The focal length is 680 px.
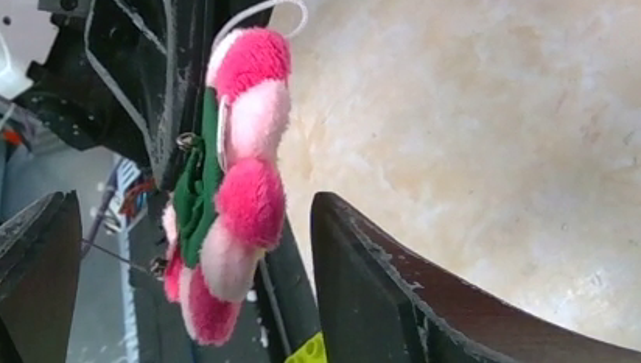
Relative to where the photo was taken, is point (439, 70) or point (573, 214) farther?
point (439, 70)

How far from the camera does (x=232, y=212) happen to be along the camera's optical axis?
12.6 centimetres

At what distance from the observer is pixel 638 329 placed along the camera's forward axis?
0.917ft

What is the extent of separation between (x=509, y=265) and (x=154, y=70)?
204 mm

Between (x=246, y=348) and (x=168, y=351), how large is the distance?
70 mm

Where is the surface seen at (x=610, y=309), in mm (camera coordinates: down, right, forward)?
(48, 111, 289)

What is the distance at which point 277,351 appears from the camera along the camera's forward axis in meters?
0.405

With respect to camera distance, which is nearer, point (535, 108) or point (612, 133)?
point (612, 133)

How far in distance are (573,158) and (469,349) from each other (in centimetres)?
27.3

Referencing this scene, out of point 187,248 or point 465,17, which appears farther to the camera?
point 465,17

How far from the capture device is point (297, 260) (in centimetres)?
42.7

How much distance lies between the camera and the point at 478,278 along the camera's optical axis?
0.333 meters

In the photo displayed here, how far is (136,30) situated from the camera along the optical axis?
0.667 ft

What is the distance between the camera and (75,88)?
471mm

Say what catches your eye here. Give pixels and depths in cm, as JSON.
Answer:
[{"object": "brooch", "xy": [235, 184], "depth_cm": 12.5}]

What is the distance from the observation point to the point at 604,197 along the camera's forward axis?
1.010 ft

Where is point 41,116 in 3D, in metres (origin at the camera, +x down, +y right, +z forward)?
(-0.049, -0.213, 0.486)

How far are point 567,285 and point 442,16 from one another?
0.607ft
